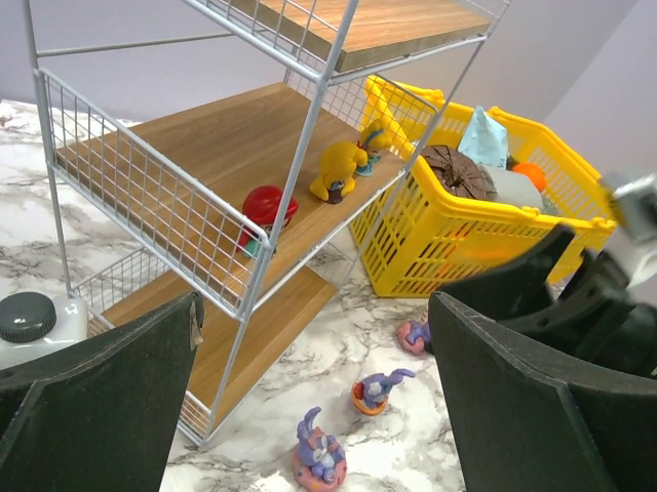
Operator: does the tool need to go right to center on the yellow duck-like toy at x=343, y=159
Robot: Yes
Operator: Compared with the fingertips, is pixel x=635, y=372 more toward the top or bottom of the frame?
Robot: Pixel x=635, y=372 is nearer the bottom of the frame than the fingertips.
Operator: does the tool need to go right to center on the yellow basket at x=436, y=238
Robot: Yes
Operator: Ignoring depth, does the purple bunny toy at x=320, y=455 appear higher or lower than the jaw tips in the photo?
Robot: The purple bunny toy at x=320, y=455 is lower in the photo.
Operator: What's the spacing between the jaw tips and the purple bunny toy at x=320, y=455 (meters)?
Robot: The gap is 0.336 meters.
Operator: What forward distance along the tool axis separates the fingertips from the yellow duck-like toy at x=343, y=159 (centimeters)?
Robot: Still 19.2 centimeters.
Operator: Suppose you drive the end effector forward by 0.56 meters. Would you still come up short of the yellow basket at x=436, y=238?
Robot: No
